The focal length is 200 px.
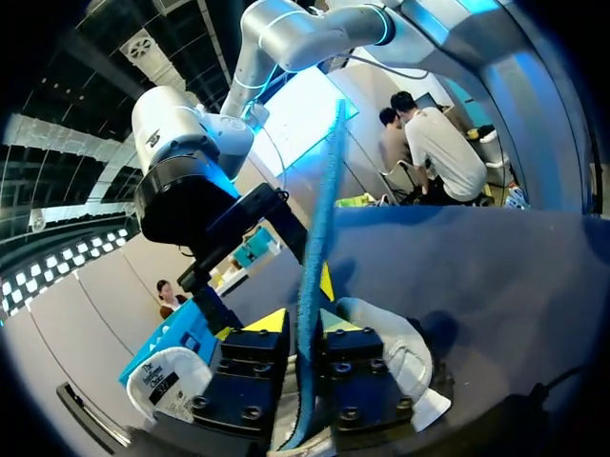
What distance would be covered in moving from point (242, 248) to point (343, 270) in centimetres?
138.6

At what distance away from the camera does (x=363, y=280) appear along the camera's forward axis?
1.092 ft

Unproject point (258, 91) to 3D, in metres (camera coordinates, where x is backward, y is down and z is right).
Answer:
(-0.449, -0.393, -0.124)

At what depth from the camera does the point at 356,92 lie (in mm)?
1932

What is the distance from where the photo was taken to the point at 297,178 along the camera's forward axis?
2.116 metres

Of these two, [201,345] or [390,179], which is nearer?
[201,345]

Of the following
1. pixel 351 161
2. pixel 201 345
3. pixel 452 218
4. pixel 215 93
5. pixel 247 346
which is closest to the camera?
pixel 247 346

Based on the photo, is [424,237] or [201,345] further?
[201,345]

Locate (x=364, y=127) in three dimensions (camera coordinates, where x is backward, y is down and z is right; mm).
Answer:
(-1908, -1158, 667)

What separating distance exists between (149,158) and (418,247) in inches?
15.30

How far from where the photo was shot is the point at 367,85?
1969 mm

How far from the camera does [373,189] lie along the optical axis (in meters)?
2.037

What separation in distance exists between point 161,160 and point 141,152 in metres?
0.044

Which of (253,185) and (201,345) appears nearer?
(201,345)

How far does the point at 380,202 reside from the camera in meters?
1.478

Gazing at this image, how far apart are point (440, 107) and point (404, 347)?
3135 millimetres

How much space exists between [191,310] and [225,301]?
37.3 cm

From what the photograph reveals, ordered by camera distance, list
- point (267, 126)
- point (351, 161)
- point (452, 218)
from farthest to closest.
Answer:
1. point (351, 161)
2. point (267, 126)
3. point (452, 218)

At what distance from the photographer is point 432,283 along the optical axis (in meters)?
0.212

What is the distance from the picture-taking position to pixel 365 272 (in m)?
0.348

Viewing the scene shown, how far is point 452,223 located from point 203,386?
15.24 inches

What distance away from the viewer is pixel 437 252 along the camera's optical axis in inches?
9.77

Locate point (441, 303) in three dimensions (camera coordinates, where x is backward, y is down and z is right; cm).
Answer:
(-17.7, 7.9, 15.5)
